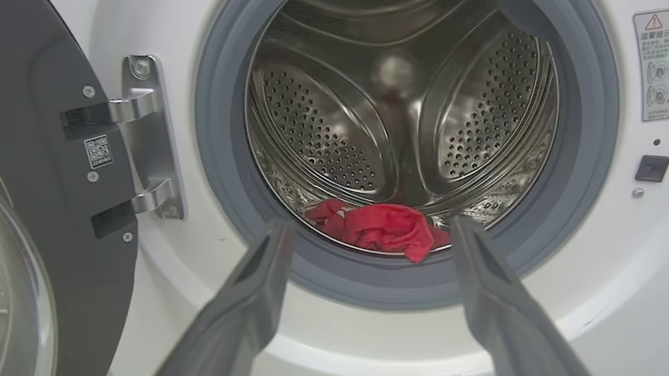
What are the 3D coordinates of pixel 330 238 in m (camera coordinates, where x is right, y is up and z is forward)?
(-0.004, -0.061, 0.483)

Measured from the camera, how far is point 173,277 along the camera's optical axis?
1.320 ft

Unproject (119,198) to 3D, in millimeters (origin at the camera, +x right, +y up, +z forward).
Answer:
(-160, -8, 318)

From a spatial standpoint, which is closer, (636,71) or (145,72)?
(636,71)

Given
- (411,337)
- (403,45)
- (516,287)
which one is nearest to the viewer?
(516,287)

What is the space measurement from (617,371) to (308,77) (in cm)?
60.2

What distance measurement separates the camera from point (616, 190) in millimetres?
318

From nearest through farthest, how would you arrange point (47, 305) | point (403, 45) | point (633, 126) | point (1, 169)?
point (47, 305)
point (1, 169)
point (633, 126)
point (403, 45)

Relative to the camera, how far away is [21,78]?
24.8 centimetres

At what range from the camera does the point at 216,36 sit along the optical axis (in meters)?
0.32

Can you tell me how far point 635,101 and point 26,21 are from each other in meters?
0.41

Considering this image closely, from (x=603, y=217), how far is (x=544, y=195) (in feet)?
0.17

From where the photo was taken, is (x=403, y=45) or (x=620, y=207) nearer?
(x=620, y=207)

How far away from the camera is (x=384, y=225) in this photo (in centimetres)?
47.9

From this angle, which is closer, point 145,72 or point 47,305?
point 47,305

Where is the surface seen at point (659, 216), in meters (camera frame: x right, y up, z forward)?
(0.282, -0.024, 0.319)

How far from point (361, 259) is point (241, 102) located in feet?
0.70

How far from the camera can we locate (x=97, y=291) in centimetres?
31.6

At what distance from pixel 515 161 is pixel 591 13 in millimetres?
447

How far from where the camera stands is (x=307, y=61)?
69.3 cm

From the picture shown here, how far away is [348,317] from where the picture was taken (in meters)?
0.42

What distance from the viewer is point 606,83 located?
0.28 m

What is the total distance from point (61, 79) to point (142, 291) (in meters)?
0.22
